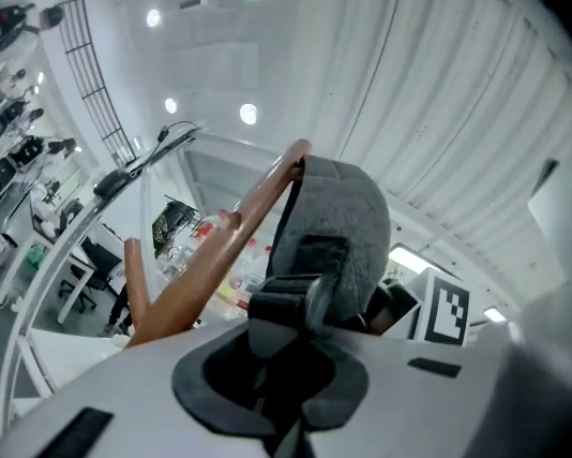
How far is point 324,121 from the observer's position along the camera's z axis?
3.773ft

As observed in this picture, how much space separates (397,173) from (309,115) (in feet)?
2.80

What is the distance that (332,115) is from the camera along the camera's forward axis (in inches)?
42.93

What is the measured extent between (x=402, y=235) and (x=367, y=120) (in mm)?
1220

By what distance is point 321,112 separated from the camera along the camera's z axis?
1094mm

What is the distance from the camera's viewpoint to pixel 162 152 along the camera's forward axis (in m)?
0.42

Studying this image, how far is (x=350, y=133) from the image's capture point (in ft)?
3.76

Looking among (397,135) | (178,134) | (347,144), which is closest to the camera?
(178,134)

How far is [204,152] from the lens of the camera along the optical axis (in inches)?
19.88

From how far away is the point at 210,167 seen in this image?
21.73 inches

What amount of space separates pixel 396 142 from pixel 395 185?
0.38 m

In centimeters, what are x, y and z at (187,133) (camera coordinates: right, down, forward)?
(-35.4, -36.6, 49.5)

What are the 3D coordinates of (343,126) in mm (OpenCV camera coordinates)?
(452, -788, 1126)

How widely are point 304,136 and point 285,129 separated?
17.7cm

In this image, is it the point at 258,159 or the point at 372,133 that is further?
the point at 372,133

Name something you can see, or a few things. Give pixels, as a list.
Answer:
- grey padded shoulder strap (345, 219)

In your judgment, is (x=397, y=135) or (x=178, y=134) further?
(x=397, y=135)

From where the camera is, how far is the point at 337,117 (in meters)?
1.09
